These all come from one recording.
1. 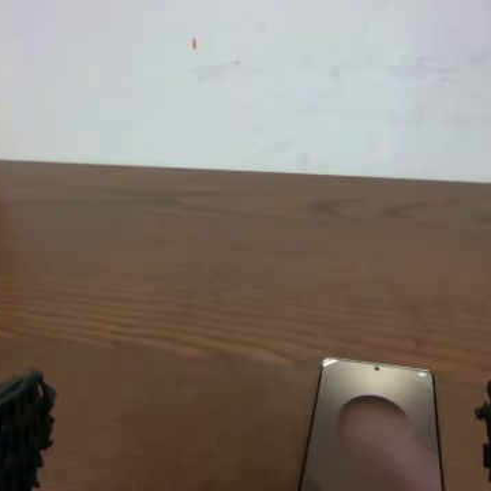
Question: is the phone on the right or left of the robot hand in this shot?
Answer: Right

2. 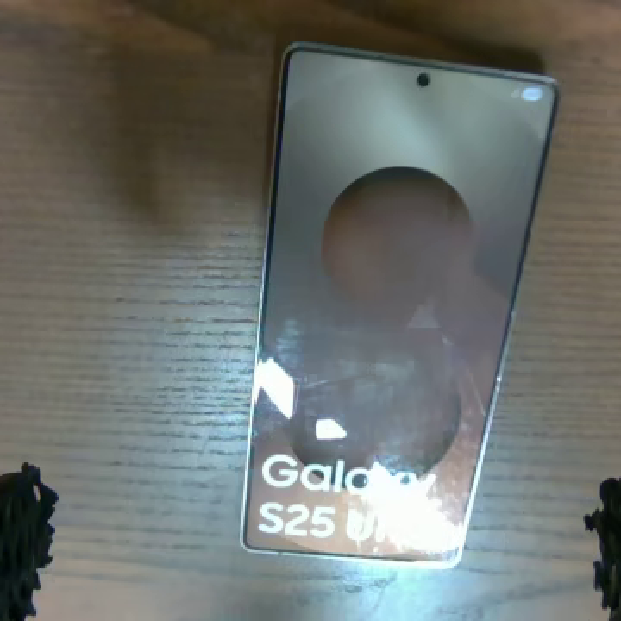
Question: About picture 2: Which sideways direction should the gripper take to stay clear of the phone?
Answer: Left

